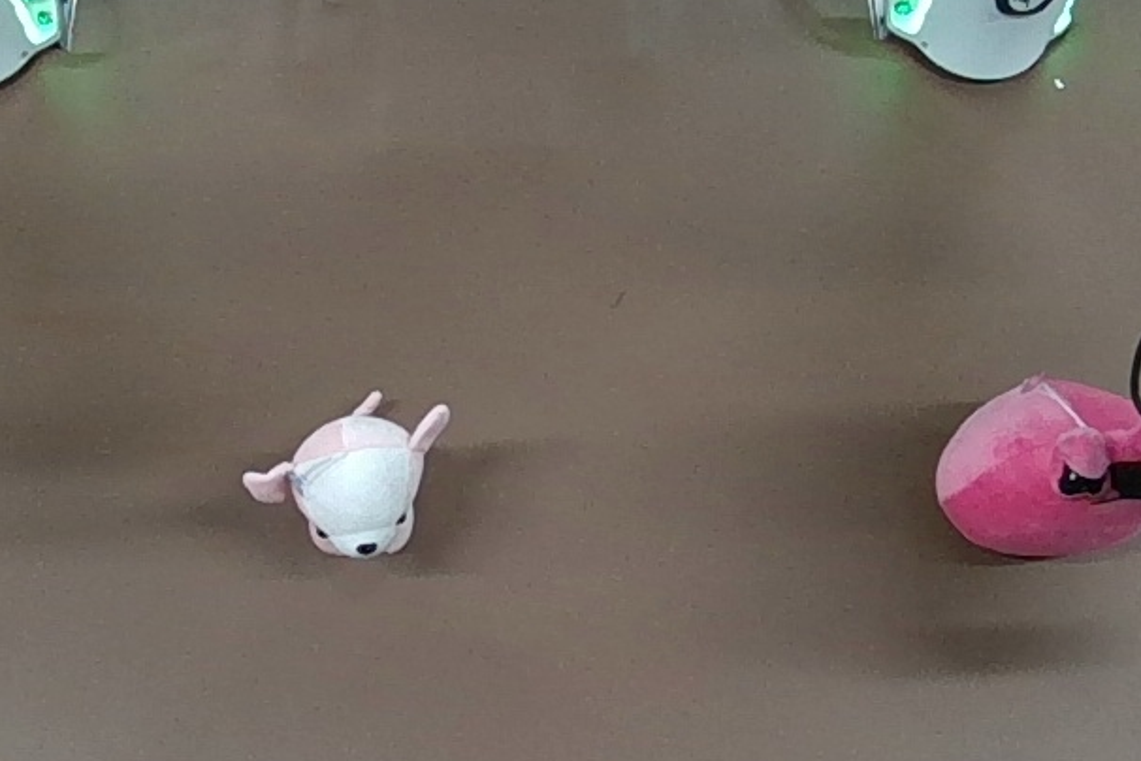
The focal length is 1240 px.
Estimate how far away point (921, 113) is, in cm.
126.5
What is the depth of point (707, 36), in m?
1.303
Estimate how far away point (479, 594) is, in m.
1.098
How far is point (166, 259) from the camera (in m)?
1.223
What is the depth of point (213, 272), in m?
1.216
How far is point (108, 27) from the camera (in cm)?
132.3
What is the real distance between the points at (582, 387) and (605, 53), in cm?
37.4
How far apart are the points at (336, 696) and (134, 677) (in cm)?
17.7
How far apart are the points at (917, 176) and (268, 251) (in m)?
0.650
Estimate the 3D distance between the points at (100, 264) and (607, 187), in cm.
50.7
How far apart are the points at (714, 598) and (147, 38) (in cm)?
82.1
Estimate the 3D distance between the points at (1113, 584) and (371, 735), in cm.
66.3
